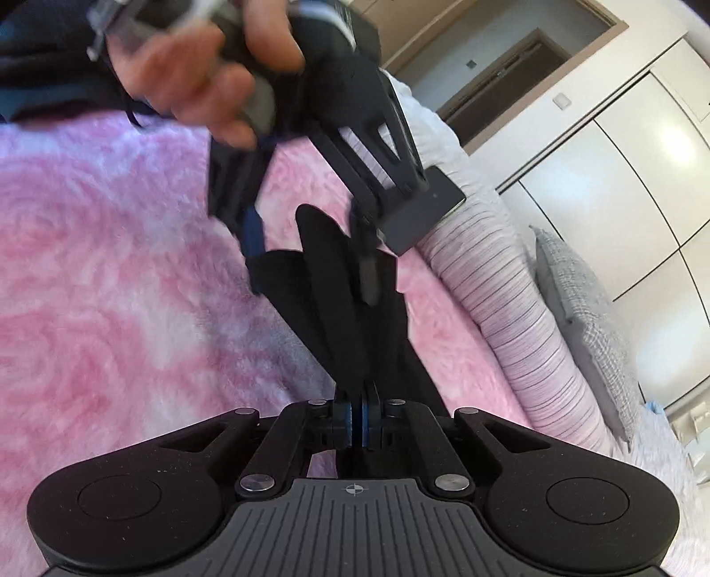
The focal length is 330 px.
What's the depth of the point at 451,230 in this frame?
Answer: 44.1 cm
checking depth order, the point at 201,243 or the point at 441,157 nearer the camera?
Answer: the point at 201,243
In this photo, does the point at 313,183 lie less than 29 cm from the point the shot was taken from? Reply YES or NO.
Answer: NO
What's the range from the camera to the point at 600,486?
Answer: 4.5 cm
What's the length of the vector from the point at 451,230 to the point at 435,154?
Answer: 14.2 cm
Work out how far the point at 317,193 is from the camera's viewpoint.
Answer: 37.7 cm
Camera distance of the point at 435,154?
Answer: 47.8 cm
